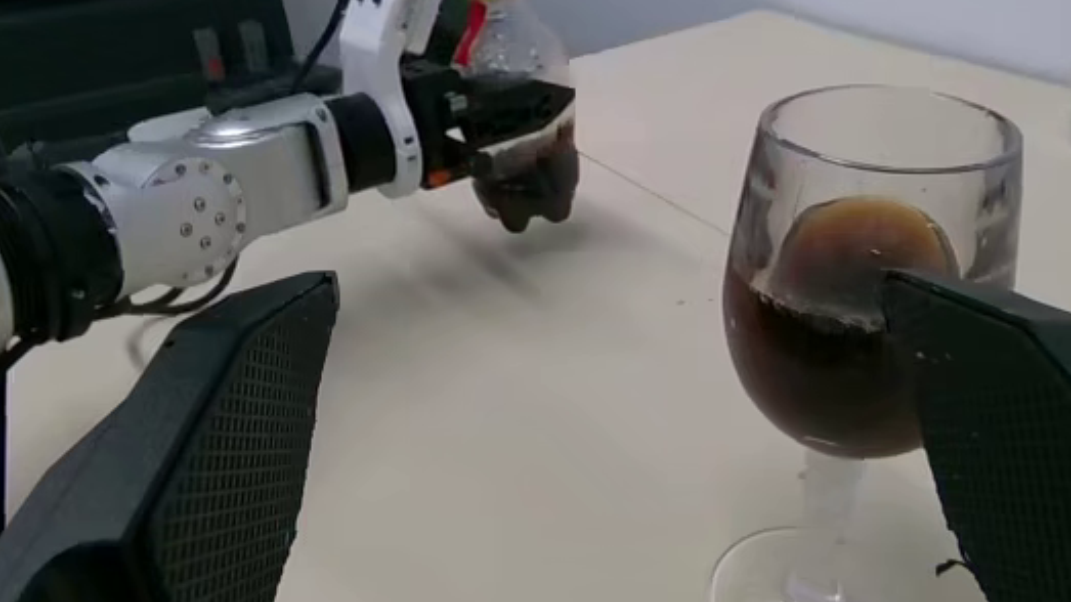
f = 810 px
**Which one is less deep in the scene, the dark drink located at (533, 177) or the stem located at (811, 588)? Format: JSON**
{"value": "stem"}

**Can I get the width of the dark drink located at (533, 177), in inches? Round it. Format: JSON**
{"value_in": 2}

